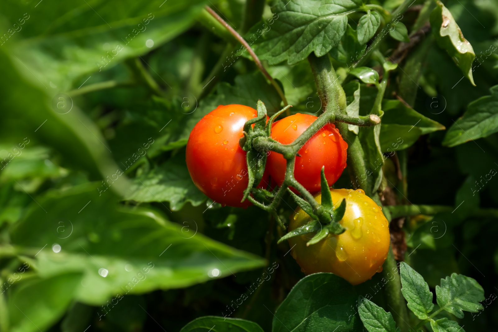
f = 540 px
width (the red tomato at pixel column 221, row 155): 0.048 metres.
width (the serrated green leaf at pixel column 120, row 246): 0.036 metres.
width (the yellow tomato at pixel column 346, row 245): 0.047 metres.
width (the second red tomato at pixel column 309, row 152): 0.038 metres.
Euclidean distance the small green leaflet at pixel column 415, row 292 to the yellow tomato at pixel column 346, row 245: 0.049 metres.
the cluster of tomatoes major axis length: 0.111 metres.
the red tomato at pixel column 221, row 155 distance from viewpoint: 0.261 metres.
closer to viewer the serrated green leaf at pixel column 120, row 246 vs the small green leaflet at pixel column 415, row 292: The serrated green leaf.
